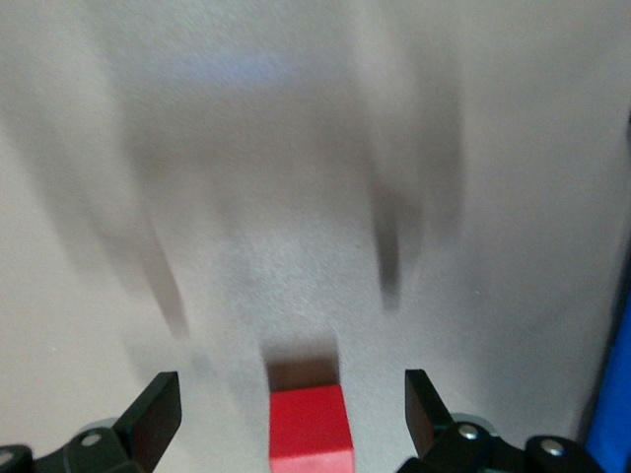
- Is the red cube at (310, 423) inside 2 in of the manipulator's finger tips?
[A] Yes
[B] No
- A
